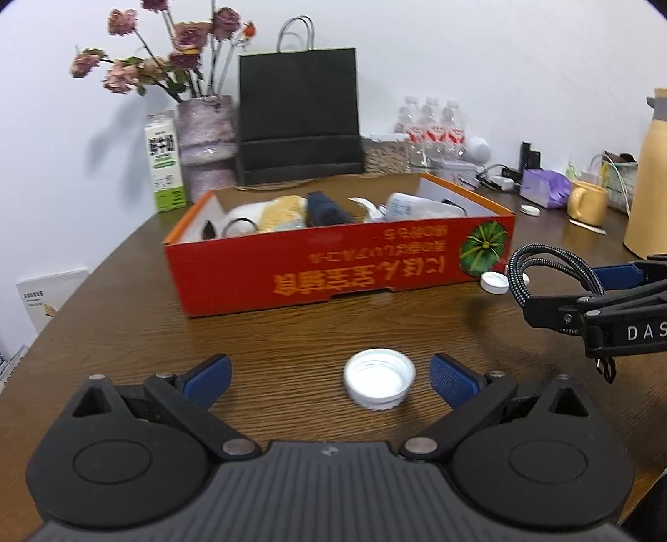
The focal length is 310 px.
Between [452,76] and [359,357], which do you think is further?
[452,76]

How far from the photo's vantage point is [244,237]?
23.1cm

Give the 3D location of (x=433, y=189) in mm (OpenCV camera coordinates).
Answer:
(152, -132, 431)

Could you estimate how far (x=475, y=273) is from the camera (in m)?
0.292

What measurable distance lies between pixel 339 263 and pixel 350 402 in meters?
0.118

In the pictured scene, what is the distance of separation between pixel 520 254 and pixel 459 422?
0.177 metres

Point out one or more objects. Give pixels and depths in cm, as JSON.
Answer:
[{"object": "milk carton", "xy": [164, 162], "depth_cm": 59.4}, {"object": "black paper bag", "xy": [299, 116], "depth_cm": 59.2}, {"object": "red cardboard box", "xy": [334, 274], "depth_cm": 26.3}, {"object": "large white lid", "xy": [379, 384], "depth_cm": 17.4}]

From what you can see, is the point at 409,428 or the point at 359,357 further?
the point at 359,357

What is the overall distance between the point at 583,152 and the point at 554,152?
193 mm

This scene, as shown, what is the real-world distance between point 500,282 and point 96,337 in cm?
40.1

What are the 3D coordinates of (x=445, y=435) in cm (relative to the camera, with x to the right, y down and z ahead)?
(2.7, 3.7, 6.3)

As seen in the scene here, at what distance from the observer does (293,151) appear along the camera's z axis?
0.623 metres

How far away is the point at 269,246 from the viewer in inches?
9.38

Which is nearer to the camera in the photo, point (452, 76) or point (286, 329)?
point (286, 329)

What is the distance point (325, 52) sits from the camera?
0.532 m

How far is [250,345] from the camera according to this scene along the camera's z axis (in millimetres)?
230

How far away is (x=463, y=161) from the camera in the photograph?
746 mm

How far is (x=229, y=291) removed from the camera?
0.252 meters
